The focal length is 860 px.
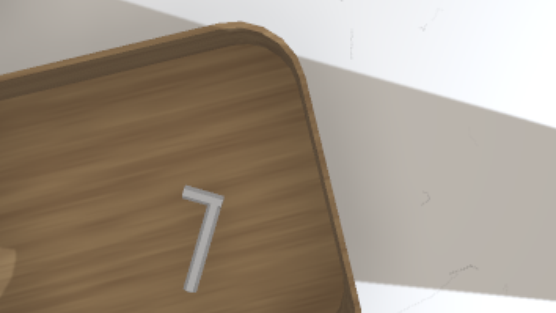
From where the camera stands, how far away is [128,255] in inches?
15.28

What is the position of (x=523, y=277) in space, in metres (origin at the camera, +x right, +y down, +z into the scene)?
(0.113, 0.055, 0.390)

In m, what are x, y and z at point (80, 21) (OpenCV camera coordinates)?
(-0.087, -0.059, 0.387)

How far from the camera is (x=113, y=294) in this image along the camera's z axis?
1.276 ft

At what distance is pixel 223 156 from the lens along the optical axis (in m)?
0.386

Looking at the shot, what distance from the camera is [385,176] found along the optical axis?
38.8 centimetres

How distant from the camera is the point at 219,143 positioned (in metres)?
0.385

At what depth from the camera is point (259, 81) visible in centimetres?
38.4

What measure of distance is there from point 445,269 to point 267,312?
0.273 feet

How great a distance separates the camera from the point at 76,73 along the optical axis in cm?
34.6

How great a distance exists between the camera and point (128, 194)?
1.269 feet
